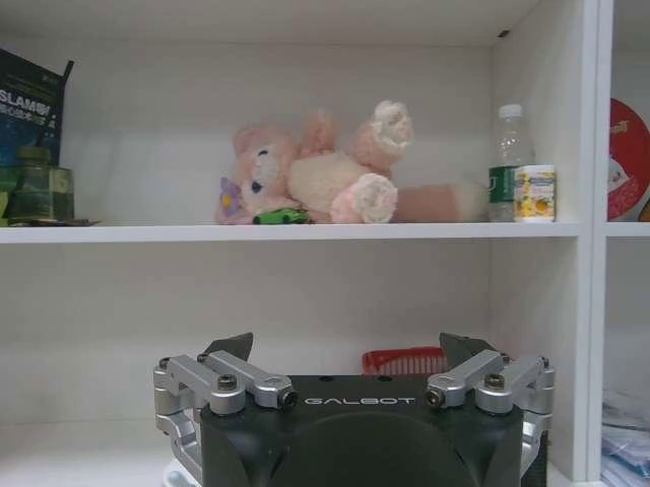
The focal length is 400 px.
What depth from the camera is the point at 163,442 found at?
2.093 ft

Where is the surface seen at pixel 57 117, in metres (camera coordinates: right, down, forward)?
(-0.455, -0.223, 0.668)

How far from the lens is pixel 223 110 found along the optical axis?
2.289ft

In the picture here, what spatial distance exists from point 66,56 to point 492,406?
0.828 m

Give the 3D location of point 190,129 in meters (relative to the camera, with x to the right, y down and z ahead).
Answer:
(-0.238, -0.210, 0.696)

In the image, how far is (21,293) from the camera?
0.691m

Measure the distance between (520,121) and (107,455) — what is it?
2.651ft

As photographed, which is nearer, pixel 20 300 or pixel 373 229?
pixel 373 229

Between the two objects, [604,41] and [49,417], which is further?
[49,417]

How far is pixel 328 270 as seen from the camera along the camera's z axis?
727mm

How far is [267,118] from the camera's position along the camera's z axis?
2.312 ft

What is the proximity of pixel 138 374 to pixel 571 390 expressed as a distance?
690 millimetres

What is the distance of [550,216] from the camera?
0.547m

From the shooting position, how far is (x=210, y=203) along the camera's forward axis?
0.706 m

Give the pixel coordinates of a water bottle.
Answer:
[504, 162]

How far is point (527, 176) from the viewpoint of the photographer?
1.795ft

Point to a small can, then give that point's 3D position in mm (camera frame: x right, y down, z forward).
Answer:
(534,193), at (285, -77, 546)

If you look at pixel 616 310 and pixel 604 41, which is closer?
pixel 604 41

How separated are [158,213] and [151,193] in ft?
0.123

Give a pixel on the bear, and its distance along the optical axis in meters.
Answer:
[316, 178], 0.596 meters
